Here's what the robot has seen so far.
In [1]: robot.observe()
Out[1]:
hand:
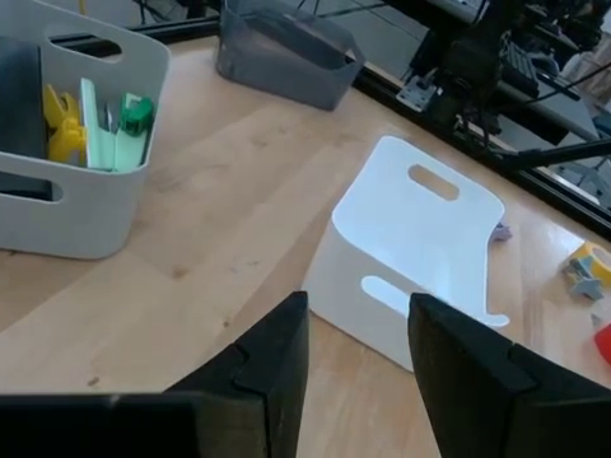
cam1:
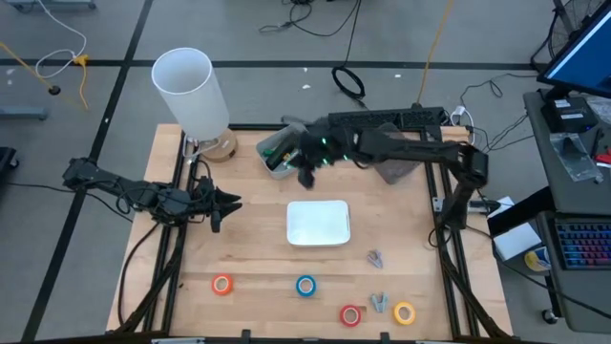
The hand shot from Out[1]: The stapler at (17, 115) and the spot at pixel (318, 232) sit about 0.246 m from each other.
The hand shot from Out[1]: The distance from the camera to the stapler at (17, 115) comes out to 0.269 m.
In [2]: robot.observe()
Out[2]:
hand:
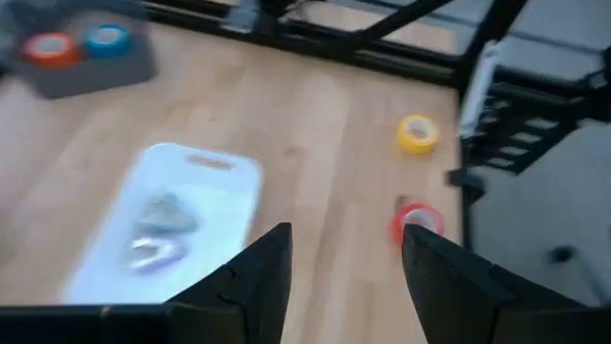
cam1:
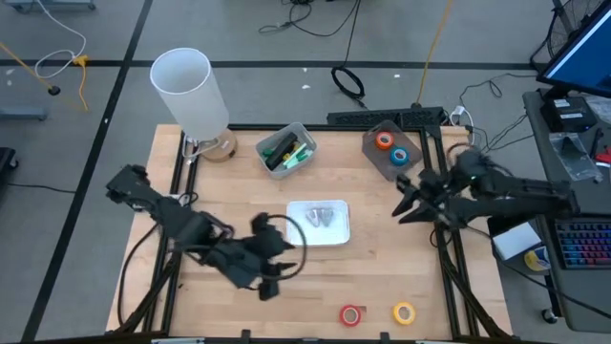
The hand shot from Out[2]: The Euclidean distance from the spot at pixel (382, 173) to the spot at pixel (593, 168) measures 1.842 m.
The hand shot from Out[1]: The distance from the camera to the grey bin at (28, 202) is 0.238 m.
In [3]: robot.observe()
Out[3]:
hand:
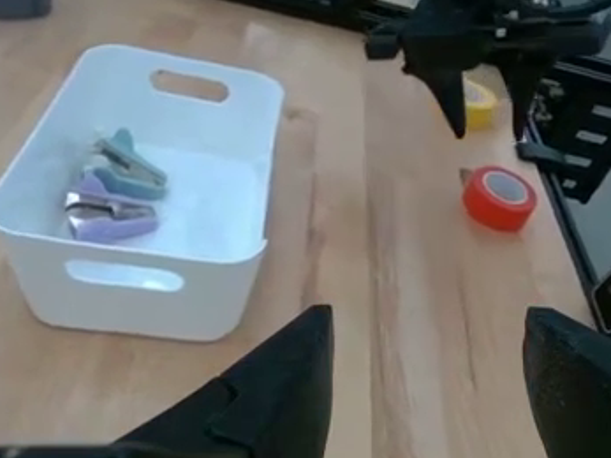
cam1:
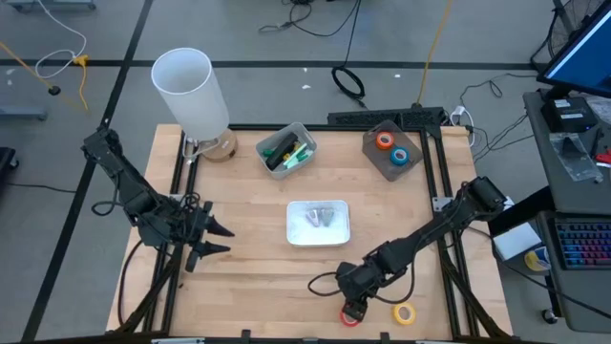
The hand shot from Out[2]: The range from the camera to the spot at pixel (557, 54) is 2.208 m.
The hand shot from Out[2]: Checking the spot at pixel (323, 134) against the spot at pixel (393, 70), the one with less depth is the spot at pixel (323, 134).
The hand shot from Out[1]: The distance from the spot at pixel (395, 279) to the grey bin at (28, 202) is 0.221 m.
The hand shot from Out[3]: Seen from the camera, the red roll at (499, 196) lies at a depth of 0.480 m.
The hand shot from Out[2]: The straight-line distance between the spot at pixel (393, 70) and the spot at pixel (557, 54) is 2.327 m.
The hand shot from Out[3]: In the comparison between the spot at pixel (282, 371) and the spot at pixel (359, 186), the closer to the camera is the spot at pixel (282, 371).
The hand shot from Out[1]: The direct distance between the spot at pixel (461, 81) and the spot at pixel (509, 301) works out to 0.401 m.
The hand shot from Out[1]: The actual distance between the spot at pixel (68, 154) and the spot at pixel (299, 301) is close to 0.268 m.
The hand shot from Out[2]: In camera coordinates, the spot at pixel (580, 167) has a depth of 1.676 m.
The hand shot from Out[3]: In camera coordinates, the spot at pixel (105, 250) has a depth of 0.289 m.
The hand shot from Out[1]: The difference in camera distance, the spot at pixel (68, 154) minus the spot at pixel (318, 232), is -0.095 m.
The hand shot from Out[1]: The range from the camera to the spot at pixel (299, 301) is 0.100 m.
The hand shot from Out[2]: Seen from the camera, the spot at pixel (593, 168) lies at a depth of 1.684 m.
